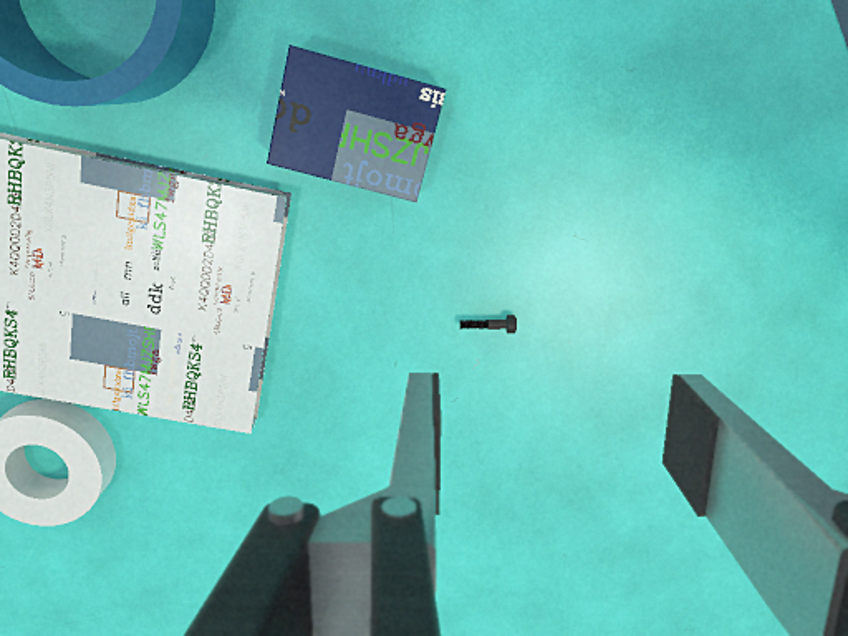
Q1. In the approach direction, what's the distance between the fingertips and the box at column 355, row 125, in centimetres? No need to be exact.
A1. That'd be 17 cm.

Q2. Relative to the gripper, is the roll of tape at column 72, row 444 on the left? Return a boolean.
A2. true

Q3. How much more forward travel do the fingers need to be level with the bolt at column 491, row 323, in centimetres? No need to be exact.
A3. About 19 cm, forward only.

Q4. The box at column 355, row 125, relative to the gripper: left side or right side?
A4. Left.

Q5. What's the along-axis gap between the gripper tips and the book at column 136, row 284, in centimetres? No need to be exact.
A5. Looks like 18 cm.

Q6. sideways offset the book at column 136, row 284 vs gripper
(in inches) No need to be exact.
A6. 6 in left, roughly.

